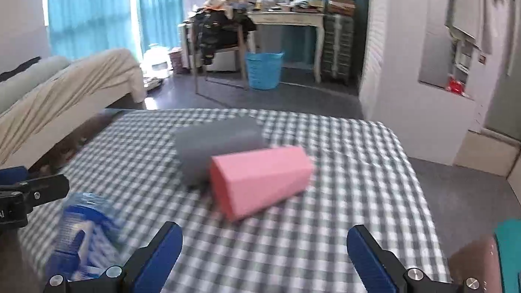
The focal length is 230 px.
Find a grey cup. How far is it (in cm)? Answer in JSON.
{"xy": [215, 145], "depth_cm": 25.0}
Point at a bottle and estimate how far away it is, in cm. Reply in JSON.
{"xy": [83, 232], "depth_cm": 14.8}
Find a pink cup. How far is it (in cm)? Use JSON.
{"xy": [262, 179], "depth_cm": 21.6}
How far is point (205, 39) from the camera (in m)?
1.521
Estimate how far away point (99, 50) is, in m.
2.310
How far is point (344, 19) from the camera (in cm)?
172.9
